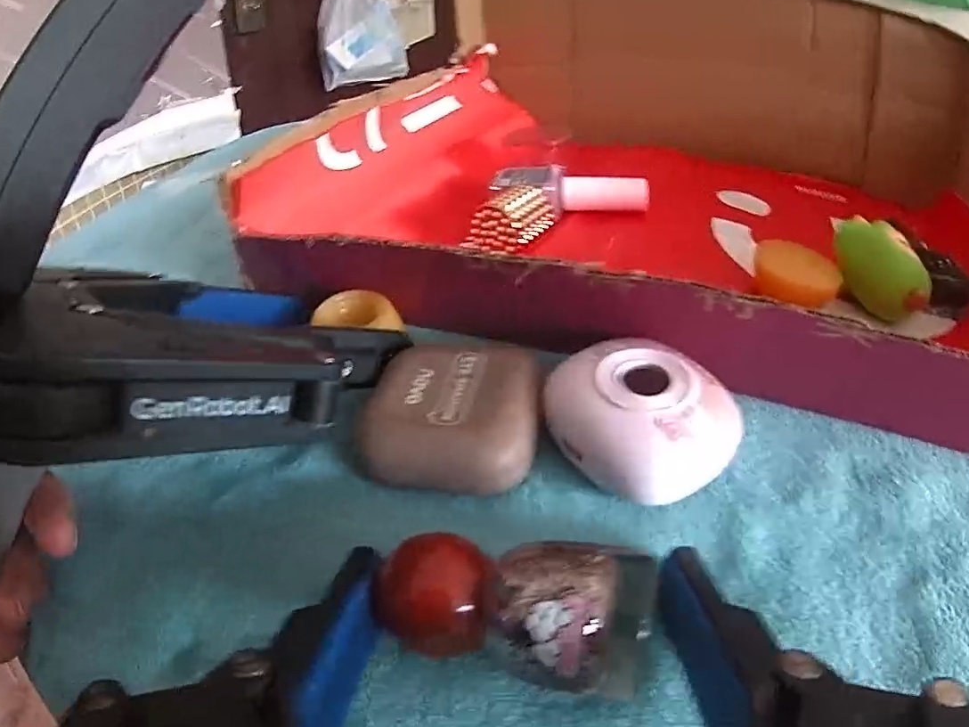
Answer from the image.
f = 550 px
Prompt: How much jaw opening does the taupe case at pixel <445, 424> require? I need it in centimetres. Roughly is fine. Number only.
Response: 5

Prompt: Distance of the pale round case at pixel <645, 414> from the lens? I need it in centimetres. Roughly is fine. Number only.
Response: 13

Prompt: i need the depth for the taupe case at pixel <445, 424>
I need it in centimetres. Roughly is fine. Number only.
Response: 14

